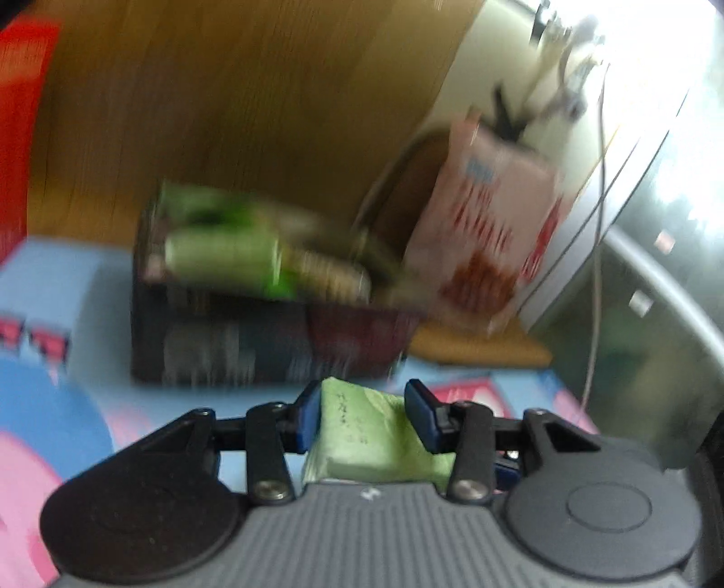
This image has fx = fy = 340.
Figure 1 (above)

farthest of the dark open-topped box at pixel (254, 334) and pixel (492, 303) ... pixel (492, 303)
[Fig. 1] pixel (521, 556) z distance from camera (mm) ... 42
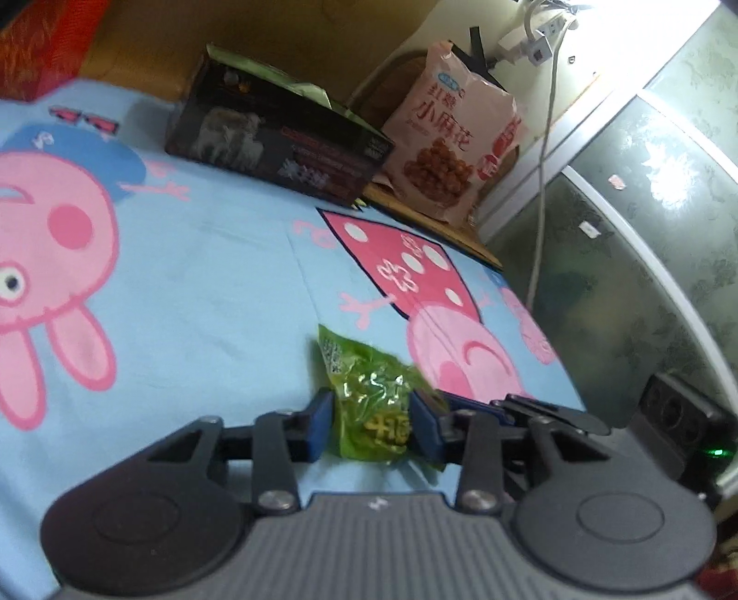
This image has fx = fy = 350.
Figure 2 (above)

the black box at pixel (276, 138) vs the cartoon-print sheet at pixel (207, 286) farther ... black box
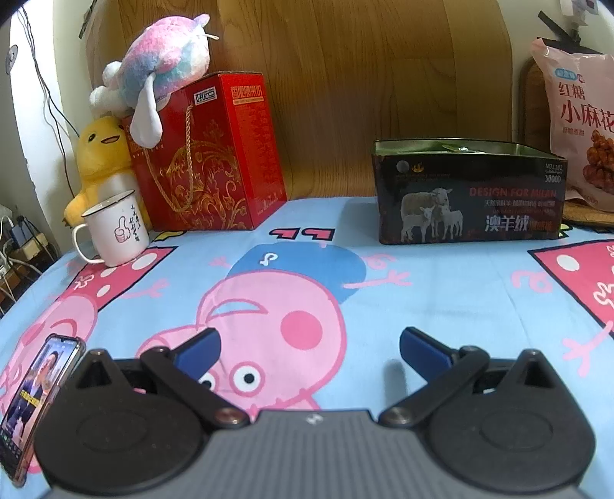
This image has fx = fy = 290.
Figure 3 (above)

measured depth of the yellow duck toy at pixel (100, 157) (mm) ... 304
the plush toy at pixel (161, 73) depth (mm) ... 276
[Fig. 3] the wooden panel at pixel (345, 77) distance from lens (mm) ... 330
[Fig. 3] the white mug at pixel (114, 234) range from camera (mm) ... 304
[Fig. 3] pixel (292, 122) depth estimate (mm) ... 386
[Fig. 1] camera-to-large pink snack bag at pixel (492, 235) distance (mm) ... 353
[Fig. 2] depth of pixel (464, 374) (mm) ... 268
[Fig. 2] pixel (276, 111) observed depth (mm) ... 225
